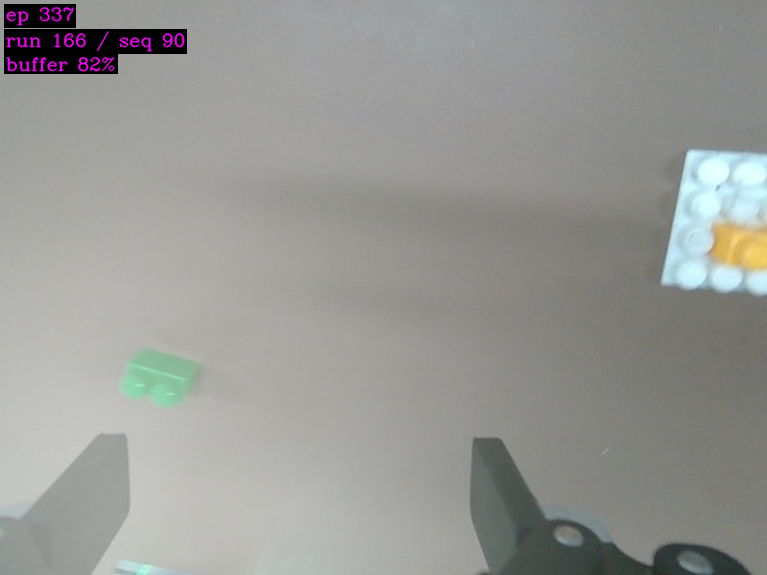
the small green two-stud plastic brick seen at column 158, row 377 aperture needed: 7 centimetres
